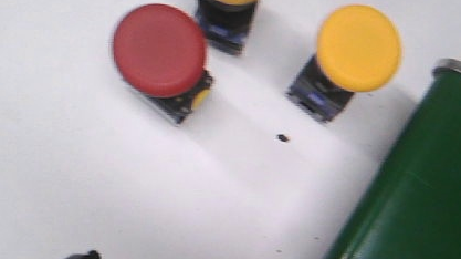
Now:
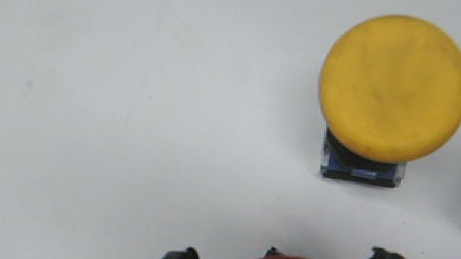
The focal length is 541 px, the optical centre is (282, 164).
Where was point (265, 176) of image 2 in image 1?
hidden
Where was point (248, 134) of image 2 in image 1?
[145, 1]
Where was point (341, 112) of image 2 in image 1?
out of view
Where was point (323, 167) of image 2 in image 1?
[193, 27]
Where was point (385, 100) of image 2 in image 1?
out of view
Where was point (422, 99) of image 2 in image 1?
out of view
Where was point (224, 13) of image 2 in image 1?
out of view
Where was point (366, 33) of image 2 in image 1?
out of view
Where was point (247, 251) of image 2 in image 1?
hidden
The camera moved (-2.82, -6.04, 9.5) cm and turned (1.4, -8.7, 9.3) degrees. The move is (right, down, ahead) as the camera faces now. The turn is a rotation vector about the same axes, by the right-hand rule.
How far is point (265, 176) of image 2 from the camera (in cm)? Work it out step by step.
Same point in image 1: hidden, so can't triangulate
Depth by eye ≈ 21.1 cm
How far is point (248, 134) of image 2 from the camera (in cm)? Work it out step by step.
Same point in image 1: (145, 1)
Lens distortion: small
Corrected for the turn = (145, 1) rotated by (-1.4, 8.7, -9.3) degrees = (208, 37)
Shift in y = 37 - 134 = -97 px
Pixels from centre = 37 - 164 = -127 px
Depth = (focal length × move down - pixels from centre × move ahead) / shift = (541 × (-6.04) - (-127) × 9.5) / (-97) = (-3267.64 - (-1206.5)) / (-97) = -2061.14 / (-97) = 21.2 cm
